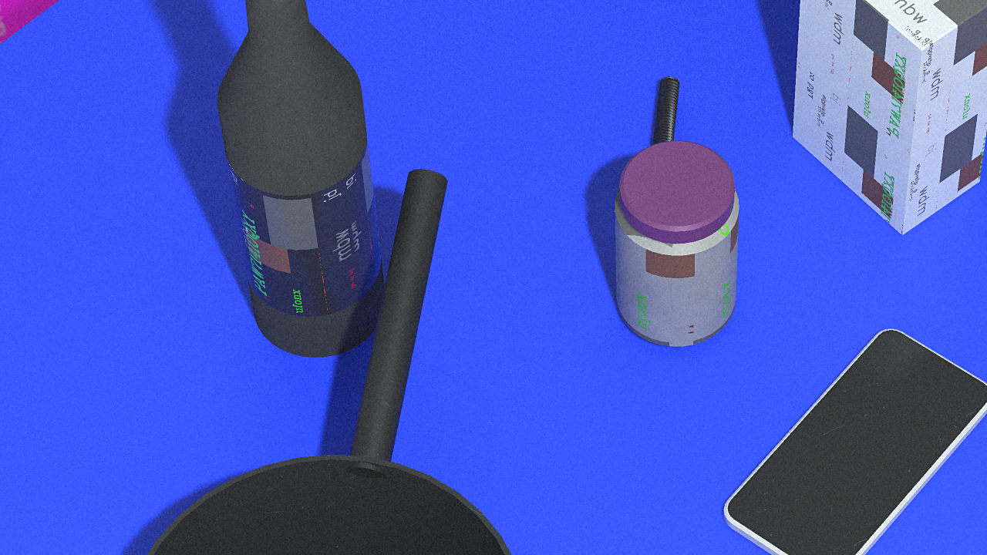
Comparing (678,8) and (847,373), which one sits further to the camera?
(678,8)

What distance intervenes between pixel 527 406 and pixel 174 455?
0.648 feet

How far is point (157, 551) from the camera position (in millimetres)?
1591

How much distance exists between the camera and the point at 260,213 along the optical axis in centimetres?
169.4

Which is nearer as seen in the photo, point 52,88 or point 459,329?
point 459,329

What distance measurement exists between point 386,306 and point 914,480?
12.03 inches

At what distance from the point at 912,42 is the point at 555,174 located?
259mm

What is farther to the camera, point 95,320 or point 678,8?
point 678,8

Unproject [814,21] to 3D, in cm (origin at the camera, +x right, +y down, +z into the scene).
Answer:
(17.9, -14.3, 177.3)

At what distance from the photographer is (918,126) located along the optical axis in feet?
5.739

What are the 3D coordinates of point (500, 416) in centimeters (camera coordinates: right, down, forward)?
(0.4, 7.7, 176.5)

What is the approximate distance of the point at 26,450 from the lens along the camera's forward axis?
1.765 metres

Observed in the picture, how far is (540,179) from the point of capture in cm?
186.2

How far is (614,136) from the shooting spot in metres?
1.879

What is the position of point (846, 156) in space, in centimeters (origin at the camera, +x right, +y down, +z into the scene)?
(20.3, -6.9, 183.0)

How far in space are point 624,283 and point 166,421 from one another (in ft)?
0.872

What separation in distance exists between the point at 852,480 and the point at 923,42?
23.9 centimetres

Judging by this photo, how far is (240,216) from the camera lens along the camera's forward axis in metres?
1.719

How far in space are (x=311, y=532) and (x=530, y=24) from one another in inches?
16.07

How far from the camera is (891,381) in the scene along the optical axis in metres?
1.758

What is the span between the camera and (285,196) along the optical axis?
1673mm
